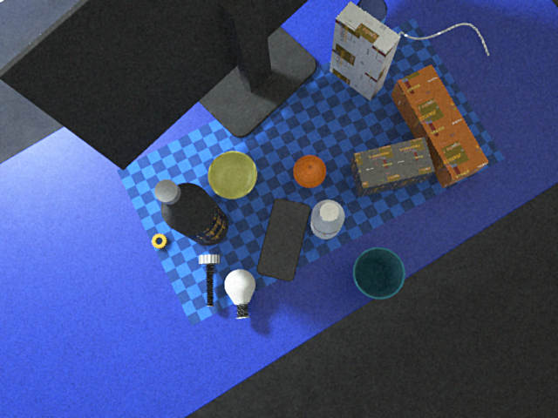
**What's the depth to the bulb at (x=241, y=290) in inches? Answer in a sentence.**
In camera coordinates, the bulb at (x=241, y=290) has a depth of 34.6 inches.

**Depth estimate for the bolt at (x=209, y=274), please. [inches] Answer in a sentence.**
The scene depth at the bolt at (x=209, y=274) is 35.9 inches.

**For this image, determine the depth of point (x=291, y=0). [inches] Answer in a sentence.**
From the viewpoint of this photo, point (x=291, y=0) is 34.7 inches away.

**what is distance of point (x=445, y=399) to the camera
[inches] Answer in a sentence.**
The distance from the camera to point (x=445, y=399) comes out to 65.9 inches.

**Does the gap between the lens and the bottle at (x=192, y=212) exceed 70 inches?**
No

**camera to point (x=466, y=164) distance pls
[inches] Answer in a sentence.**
Point (x=466, y=164) sits 34.8 inches from the camera.

